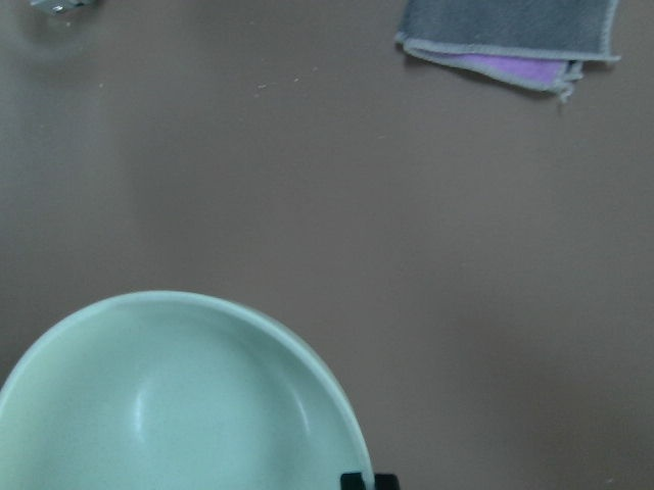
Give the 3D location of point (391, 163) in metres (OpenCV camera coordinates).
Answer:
(0.046, -0.058, 0.343)

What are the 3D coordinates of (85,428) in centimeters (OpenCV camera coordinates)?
(-10.1, 7.7, 19.6)

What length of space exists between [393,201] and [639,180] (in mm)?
158

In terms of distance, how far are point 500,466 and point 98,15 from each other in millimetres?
477

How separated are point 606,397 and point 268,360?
0.241 meters

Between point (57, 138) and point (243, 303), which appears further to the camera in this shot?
point (57, 138)

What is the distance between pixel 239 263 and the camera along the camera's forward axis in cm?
37.6

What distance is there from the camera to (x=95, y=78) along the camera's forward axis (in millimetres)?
404

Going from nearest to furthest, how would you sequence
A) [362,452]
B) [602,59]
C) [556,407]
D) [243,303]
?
[362,452] < [602,59] < [556,407] < [243,303]

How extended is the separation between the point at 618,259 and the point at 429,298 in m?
0.124

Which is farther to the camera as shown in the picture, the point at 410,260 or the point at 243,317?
the point at 410,260

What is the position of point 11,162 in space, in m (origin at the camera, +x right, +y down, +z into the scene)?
(-0.289, -0.074, 0.430)

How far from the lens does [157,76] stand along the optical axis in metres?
0.388

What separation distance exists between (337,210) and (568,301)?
0.171 metres

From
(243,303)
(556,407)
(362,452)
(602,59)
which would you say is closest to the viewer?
(362,452)

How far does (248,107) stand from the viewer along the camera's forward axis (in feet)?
1.210

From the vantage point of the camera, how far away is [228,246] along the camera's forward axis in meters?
0.378

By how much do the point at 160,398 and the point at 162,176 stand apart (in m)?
0.233

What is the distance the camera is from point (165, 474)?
200mm

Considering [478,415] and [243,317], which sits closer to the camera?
[243,317]

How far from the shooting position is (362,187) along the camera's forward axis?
349 mm

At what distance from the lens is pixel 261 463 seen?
0.662 feet

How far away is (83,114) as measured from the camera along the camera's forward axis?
0.408 meters
